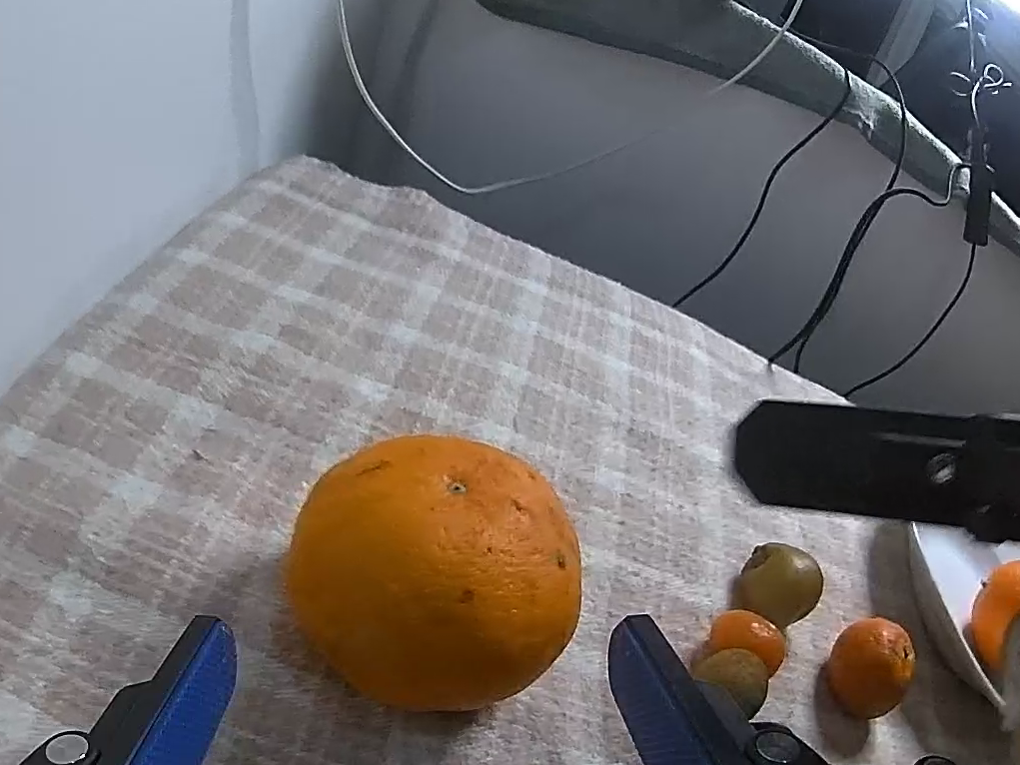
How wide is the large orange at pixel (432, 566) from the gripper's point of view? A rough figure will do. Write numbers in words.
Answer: sixty-six millimetres
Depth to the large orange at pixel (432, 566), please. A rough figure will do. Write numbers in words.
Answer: one hundred twenty-two millimetres
